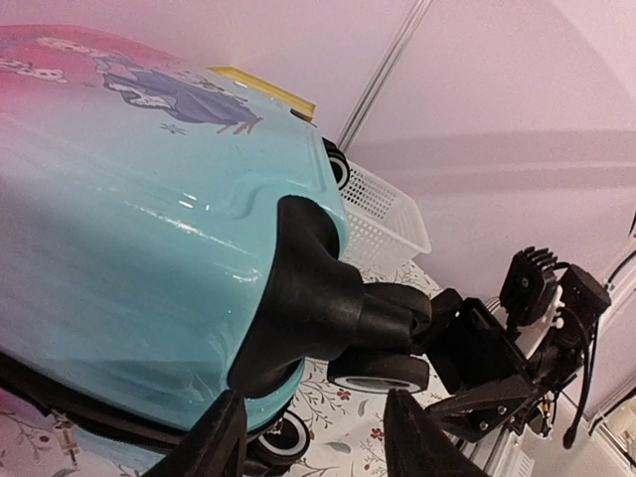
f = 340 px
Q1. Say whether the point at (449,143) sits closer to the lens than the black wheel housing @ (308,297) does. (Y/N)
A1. N

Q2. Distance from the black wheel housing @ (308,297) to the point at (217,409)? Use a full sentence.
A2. The real-world distance between the point at (217,409) and the black wheel housing @ (308,297) is approximately 2.0 inches.

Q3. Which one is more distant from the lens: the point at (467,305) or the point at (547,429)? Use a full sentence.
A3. In terms of distance to the camera, between the point at (467,305) and the point at (547,429) the larger belongs to the point at (547,429).

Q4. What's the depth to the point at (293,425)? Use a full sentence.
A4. Seen from the camera, the point at (293,425) lies at a depth of 10.1 inches.

